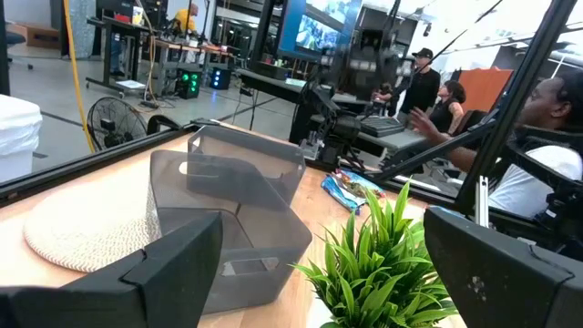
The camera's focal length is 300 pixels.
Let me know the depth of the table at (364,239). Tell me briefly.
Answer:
From where the picture was taken, the table at (364,239) is about 23.3 cm away.
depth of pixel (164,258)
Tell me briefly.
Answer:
Measured from the camera, pixel (164,258) is 7.0 cm away.
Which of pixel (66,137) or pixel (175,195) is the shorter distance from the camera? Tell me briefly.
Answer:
Measured from the camera, the closer of pixel (66,137) and pixel (175,195) is pixel (175,195).
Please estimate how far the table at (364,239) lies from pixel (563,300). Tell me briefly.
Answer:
Measured point to point, the table at (364,239) and pixel (563,300) are 17.9 cm apart.
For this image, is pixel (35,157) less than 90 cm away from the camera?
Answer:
No.
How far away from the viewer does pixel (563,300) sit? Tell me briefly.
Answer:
Along the camera's viewing axis, pixel (563,300) is 5.7 cm out.
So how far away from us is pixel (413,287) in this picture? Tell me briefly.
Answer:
Pixel (413,287) sits 22.2 cm from the camera.
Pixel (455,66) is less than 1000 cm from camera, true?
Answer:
Yes.
